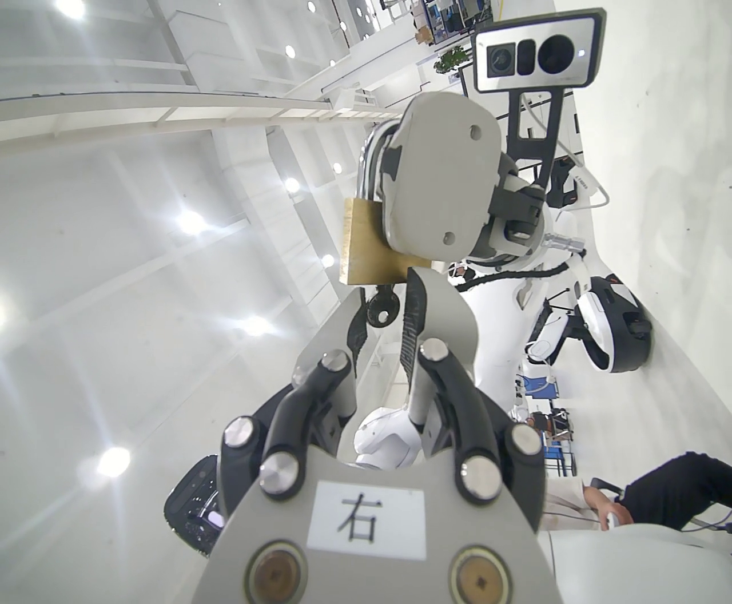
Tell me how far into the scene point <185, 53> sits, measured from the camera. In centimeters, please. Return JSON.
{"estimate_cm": 362.0}
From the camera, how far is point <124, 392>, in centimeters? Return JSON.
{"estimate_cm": 299.3}
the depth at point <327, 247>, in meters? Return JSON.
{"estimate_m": 5.532}
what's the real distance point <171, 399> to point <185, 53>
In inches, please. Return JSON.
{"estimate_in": 191.8}
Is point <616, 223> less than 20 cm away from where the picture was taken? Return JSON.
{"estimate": false}
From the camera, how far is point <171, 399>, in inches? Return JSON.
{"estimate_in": 133.0}
